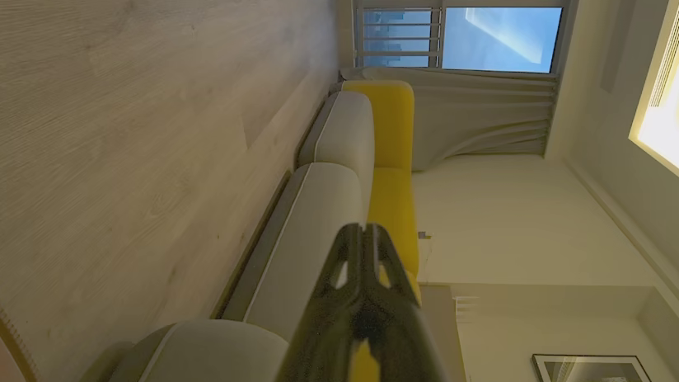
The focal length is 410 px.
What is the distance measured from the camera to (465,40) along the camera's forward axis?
3736mm

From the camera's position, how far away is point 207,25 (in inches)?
43.49

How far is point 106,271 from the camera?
0.741 m

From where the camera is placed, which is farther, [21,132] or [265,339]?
[265,339]

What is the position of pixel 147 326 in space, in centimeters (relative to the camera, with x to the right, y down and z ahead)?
(-39.7, 28.0, 86.5)

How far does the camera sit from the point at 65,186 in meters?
0.646

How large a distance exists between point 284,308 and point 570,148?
12.419ft

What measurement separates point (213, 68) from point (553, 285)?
2.301 meters

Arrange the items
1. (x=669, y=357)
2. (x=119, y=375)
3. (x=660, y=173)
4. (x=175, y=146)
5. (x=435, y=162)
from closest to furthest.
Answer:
(x=119, y=375)
(x=175, y=146)
(x=669, y=357)
(x=660, y=173)
(x=435, y=162)

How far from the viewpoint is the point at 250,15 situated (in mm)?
1419

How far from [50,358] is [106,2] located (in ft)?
1.928

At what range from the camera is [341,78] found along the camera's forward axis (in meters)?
3.641

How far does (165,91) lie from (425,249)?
85.26 inches

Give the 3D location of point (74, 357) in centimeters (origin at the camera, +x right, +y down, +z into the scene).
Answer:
(-42.2, 26.6, 66.5)

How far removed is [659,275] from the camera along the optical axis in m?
2.448

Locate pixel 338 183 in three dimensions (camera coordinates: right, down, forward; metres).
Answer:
(-0.007, -0.034, 1.759)

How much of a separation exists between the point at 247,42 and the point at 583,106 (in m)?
3.475

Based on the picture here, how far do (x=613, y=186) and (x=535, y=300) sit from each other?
1512 millimetres

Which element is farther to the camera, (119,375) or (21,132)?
(119,375)

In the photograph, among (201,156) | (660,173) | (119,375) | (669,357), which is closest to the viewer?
(119,375)

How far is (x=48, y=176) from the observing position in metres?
0.613

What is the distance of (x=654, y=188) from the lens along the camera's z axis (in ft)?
9.098

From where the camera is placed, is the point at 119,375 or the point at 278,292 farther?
the point at 278,292
